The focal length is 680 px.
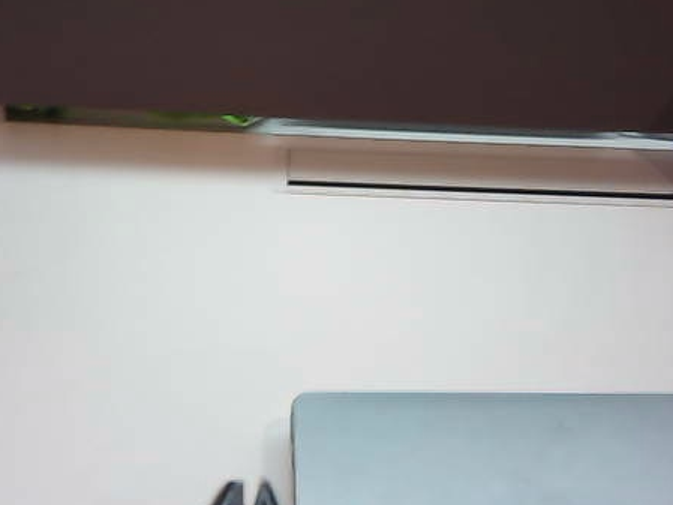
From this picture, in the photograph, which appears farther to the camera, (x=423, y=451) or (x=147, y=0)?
(x=147, y=0)

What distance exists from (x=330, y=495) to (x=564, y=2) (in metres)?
0.56

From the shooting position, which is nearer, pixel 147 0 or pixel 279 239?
pixel 279 239

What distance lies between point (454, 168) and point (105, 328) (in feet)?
1.30

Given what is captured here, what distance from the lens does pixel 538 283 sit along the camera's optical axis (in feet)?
1.64

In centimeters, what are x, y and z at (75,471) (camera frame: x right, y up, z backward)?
(-12.2, -10.2, -31.8)

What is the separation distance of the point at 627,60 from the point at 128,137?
20.49 inches

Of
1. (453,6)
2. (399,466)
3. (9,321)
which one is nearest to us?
(399,466)

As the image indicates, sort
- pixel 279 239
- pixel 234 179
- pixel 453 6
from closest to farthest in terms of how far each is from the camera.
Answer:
1. pixel 279 239
2. pixel 234 179
3. pixel 453 6

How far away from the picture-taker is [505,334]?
17.38 inches

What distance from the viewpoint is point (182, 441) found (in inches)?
13.35

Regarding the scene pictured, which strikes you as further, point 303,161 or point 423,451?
point 303,161

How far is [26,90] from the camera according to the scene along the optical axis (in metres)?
0.69

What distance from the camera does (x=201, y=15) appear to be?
662 millimetres

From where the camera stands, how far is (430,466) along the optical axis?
308 millimetres

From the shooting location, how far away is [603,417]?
0.35 metres

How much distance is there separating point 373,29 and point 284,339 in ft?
1.27

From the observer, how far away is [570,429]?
33.7 cm

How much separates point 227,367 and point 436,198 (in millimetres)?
298

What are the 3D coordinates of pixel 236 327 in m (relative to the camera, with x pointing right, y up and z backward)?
(-0.063, -0.047, -0.426)

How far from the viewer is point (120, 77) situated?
2.266 feet

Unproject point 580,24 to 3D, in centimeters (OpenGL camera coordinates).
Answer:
(24.4, 22.8, -68.6)

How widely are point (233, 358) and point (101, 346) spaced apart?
78 mm
